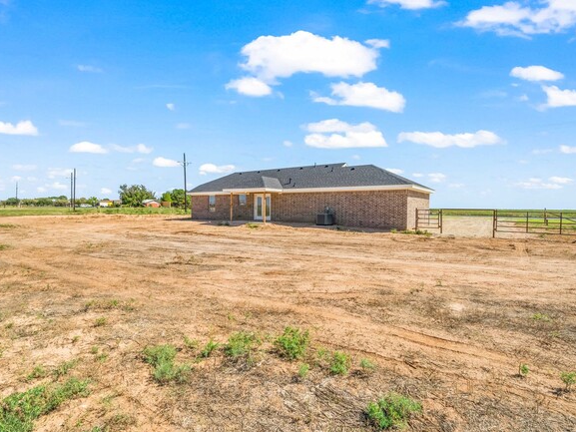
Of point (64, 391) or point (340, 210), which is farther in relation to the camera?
point (340, 210)

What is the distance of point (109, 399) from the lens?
3816 mm

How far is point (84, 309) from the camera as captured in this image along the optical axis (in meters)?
6.78

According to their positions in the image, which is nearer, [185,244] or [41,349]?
[41,349]

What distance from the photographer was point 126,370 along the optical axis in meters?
4.45

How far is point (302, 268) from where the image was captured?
1074 cm

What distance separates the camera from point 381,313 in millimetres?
6555

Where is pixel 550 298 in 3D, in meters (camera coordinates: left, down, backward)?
(-5.42, 1.71, -7.51)

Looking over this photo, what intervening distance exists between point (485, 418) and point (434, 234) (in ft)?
62.7

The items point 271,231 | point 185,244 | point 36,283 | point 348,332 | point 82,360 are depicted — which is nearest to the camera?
point 82,360

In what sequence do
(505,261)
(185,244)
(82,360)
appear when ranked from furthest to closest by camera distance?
(185,244) → (505,261) → (82,360)

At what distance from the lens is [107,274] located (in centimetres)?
985

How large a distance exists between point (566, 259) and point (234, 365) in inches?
514

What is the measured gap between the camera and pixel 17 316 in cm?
637

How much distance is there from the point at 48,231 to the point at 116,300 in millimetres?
19737

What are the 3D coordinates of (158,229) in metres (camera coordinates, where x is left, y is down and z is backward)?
(8.83, 0.96, -24.26)

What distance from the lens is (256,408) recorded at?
3.69m

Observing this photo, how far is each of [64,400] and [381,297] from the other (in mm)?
5774

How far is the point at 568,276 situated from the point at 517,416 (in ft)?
26.5

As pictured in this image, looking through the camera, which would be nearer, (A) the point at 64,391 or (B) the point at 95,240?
(A) the point at 64,391

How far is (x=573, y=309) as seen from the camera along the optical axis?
266 inches

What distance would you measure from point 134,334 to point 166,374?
163 centimetres

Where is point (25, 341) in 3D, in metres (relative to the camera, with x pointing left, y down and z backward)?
(3.92, 1.88, -5.29)
